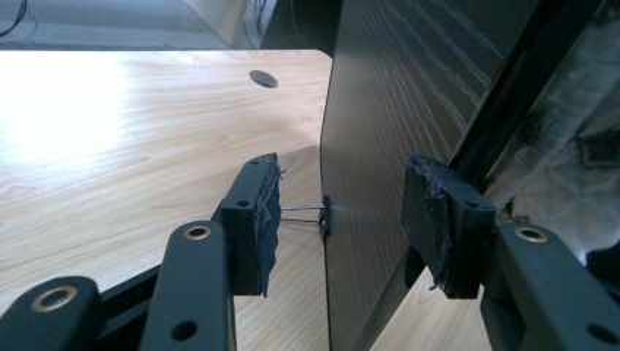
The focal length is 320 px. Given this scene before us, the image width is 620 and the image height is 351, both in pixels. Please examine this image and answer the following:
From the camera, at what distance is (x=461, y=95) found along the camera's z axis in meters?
0.090

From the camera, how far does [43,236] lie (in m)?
0.229

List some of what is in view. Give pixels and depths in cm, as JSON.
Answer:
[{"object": "table", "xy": [108, 130], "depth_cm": 31.8}]

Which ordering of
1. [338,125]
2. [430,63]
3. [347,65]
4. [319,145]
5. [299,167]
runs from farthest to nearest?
[319,145] > [299,167] > [338,125] > [347,65] > [430,63]

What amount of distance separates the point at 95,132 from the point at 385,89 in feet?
0.930

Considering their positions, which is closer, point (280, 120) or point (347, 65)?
point (347, 65)

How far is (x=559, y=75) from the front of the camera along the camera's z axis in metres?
0.071

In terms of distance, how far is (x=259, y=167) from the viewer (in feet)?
0.326

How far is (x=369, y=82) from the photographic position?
0.738ft

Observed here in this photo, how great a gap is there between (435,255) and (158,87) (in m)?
0.408

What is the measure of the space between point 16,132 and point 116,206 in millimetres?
113

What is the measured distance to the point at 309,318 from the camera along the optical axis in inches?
10.75

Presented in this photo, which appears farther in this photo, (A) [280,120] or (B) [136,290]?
(A) [280,120]

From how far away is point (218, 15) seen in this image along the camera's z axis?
1972 mm

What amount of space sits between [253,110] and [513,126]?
402 millimetres

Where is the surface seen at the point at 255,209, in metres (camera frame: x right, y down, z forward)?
(-0.014, 0.008, 0.079)

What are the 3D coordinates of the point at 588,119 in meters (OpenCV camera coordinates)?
(0.075, -0.015, 0.084)

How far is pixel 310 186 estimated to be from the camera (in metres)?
0.391
